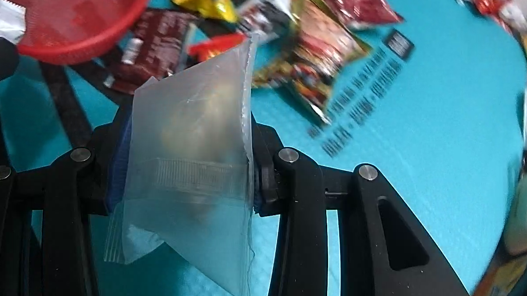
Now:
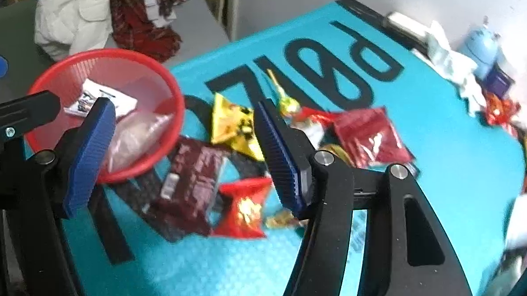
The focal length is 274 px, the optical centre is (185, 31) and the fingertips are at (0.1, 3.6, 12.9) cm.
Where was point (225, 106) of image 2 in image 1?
out of view
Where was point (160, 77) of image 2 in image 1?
out of view
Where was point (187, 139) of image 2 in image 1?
[151, 9]
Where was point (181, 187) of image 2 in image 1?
[144, 51]
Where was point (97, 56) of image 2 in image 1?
out of view
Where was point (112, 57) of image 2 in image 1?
out of view
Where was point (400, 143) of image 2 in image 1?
[383, 0]
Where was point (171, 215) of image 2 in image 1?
[135, 84]
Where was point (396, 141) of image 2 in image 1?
[380, 0]
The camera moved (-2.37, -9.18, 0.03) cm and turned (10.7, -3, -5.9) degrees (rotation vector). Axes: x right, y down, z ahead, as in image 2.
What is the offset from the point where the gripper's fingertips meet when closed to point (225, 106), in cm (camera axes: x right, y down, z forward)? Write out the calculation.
In image 1: out of view, so can't triangulate
Depth by eye ≈ 30.8 cm
Right of the camera ≈ 4.7 cm
Down from the camera ≈ 8.7 cm
From the fingertips = (right, down, depth) - fingertips = (4.7, 8.7, 30.8) - (0.1, 3.6, 12.9) = (4.6, 5.1, 17.9) cm
Between the fingers? no
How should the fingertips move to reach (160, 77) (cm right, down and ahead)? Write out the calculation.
In image 1: out of view, so can't triangulate
Depth by eye ≈ 32.4 cm
Right of the camera = (x - centre x) * depth / focal length = (160 - 185) * 32.4 / 274 = -3.0 cm
Down from the camera = (y - centre y) * depth / focal length = (77 - 31) * 32.4 / 274 = 5.4 cm
From the fingertips = (right, down, depth) - fingertips = (-3.0, 5.4, 32.4) - (0.1, 3.6, 12.9) = (-3.1, 1.8, 19.5) cm
Between the fingers? no
